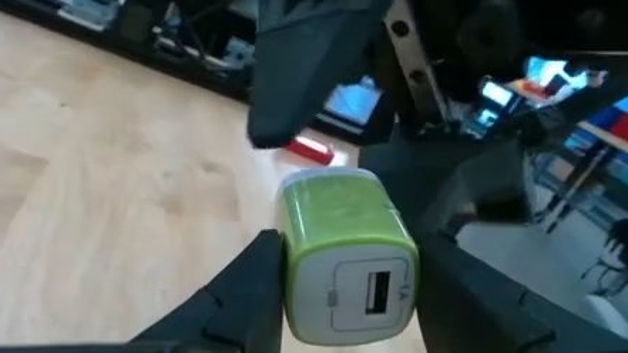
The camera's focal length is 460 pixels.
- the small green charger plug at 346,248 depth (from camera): 9.0 centimetres
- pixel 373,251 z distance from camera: 9.1 centimetres
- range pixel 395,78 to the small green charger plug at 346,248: 11.0 centimetres
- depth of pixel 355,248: 9.0 centimetres
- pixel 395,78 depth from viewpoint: 18.3 centimetres
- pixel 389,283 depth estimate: 9.3 centimetres
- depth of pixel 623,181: 338.3 centimetres
